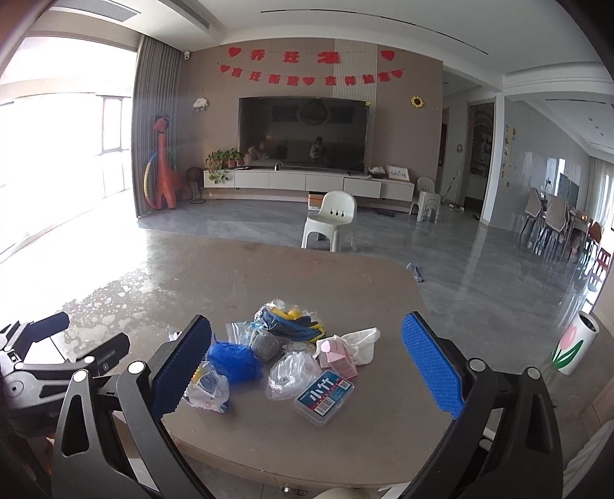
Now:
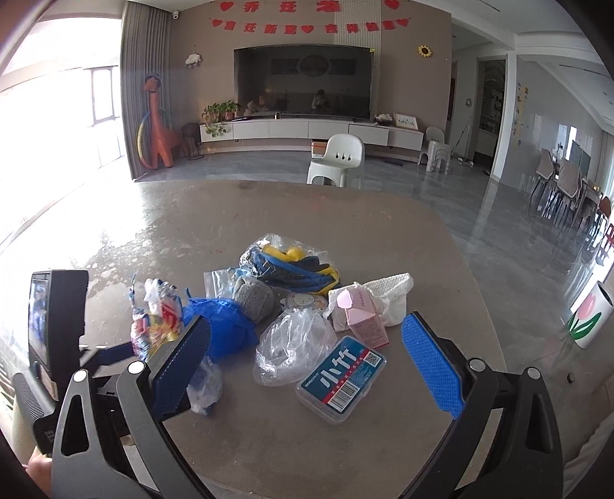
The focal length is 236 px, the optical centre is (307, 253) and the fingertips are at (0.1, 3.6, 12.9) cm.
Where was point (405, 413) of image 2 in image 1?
[368, 421]
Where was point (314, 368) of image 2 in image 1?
[306, 389]
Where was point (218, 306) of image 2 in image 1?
[238, 349]
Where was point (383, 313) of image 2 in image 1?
[353, 356]
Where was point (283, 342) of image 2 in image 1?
[286, 372]
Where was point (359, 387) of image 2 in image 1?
[335, 401]
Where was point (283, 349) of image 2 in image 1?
[286, 376]
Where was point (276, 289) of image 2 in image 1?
[281, 338]
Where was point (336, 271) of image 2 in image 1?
[322, 326]
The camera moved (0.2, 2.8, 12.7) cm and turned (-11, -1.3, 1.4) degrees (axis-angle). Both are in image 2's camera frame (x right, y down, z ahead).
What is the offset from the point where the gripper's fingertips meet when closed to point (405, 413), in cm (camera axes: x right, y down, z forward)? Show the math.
In image 1: (368, 421)
Lens distortion: too large to triangulate
Estimated depth ≈ 17.4 cm
Right of the camera ≈ 9.5 cm
Down from the camera ≈ 15.4 cm
From the fingertips = (right, down, depth) - fingertips = (9.5, 15.4, 17.4) - (0.1, 3.6, 12.9) = (9.4, 11.8, 4.5) cm
Between the fingers? no
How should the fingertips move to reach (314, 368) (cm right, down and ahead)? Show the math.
In image 1: (306, 389)
Lens distortion: too large to triangulate
Estimated depth ≈ 18.3 cm
Right of the camera ≈ 0.6 cm
Down from the camera ≈ 9.8 cm
From the fingertips = (right, down, depth) - fingertips = (0.6, 9.8, 18.3) - (0.1, 3.6, 12.9) = (0.5, 6.2, 5.4) cm
Between the fingers? no
